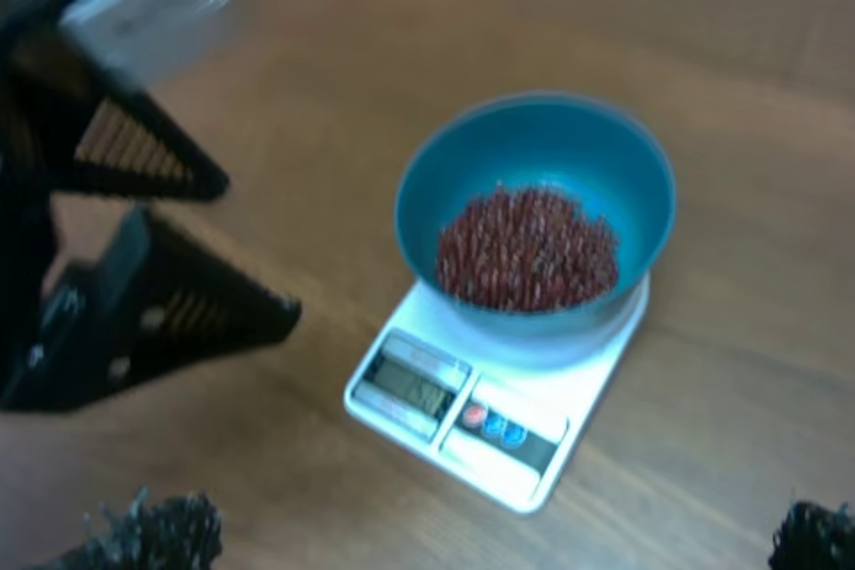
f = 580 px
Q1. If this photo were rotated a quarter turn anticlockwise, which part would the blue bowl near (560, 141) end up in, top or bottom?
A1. Top

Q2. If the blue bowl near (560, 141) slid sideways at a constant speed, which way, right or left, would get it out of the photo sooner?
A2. Right

